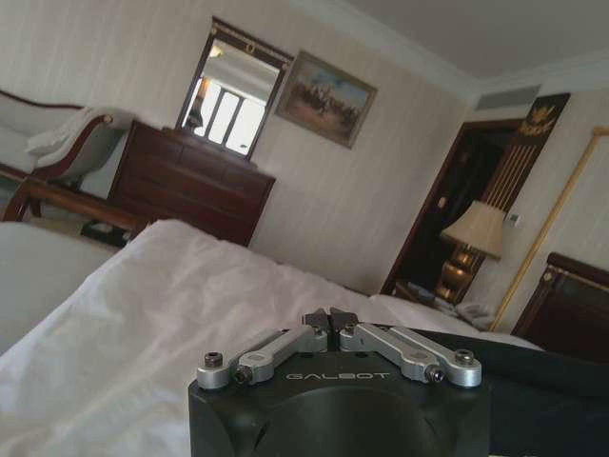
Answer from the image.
1. Camera distance of the point at (x=27, y=235)? Tell me briefly.
Depth: 1.29m.
2. What is the distance between the camera and the point at (x=243, y=191)? Tell me briefly.
I'd estimate 3.09m.
3. Work out how far the point at (x=152, y=79) is from the point at (x=243, y=191). Tell me briefly.
My estimate is 1.26m.
4. Need to know if the point at (x=152, y=79) is further from the camera than the point at (x=75, y=123). (yes/no)
Yes.
5. Say the depth of the point at (x=390, y=258). Tell me briefly.
Depth: 4.00m.
